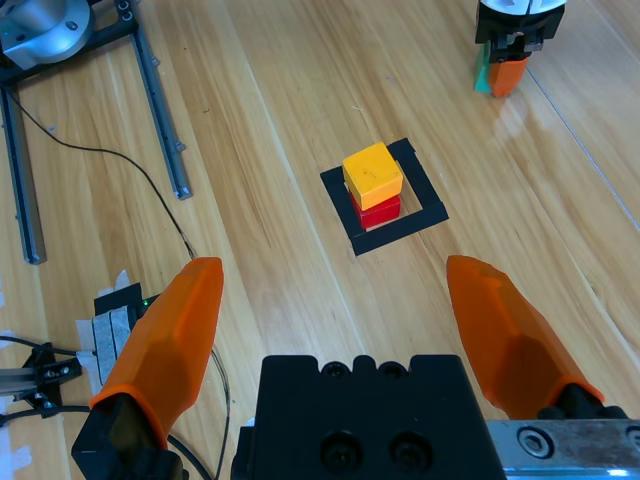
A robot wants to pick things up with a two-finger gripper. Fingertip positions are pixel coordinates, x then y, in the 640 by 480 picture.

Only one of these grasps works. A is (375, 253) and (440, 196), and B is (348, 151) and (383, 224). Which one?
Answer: B

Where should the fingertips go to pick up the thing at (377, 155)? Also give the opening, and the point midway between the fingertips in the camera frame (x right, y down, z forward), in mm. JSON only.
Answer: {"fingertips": [[342, 199], [404, 171]], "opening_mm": 63, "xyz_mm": [50, -58, 364]}

